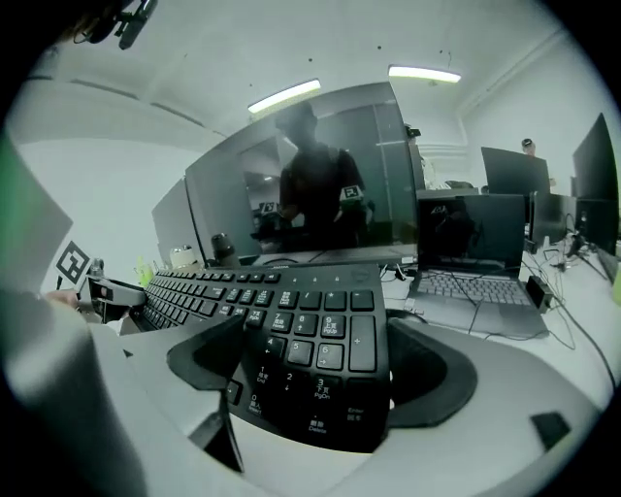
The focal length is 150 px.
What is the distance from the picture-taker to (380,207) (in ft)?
0.85

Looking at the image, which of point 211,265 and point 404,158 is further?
point 211,265

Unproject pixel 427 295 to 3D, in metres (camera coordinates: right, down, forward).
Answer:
(0.267, 0.112, 0.277)

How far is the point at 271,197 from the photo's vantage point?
12.47 inches

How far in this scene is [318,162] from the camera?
0.869 feet

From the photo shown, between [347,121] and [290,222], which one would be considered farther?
[290,222]

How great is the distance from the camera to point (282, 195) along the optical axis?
1.010 ft

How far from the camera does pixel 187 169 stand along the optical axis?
366 millimetres

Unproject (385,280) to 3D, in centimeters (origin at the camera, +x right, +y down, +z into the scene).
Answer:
(22.4, 10.0, 40.8)

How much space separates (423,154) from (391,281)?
11.791 feet

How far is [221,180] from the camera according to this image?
0.34 m

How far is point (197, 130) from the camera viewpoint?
2.02 metres

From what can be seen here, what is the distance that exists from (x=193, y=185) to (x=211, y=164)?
0.359 feet

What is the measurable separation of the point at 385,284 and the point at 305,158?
0.38 meters

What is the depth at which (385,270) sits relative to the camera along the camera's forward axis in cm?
45.8

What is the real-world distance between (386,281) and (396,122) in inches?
15.41

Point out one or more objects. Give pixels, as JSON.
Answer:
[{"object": "keyboard", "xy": [290, 320]}]

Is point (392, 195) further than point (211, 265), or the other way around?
point (211, 265)
